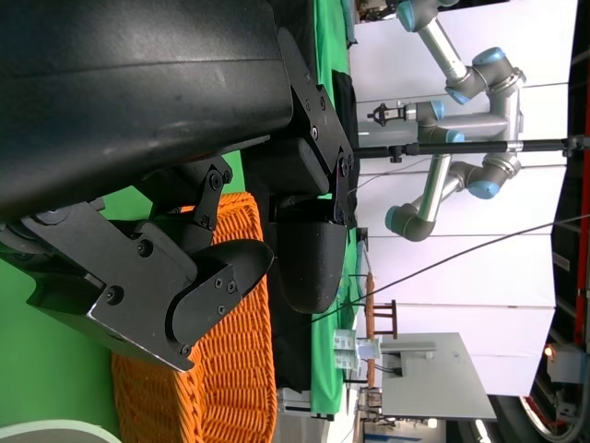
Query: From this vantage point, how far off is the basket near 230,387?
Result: 0.44 m
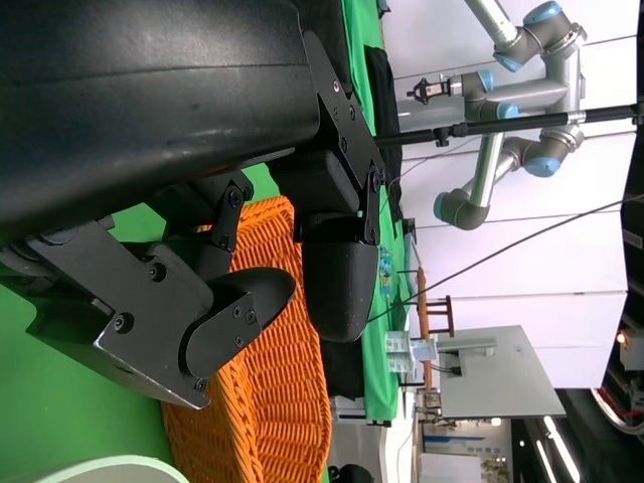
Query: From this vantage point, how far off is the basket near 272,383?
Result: 0.46 m
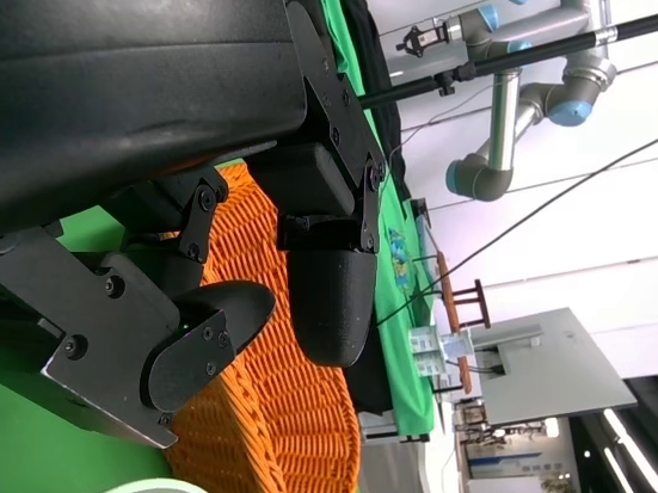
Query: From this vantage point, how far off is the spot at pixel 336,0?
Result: 0.93 m
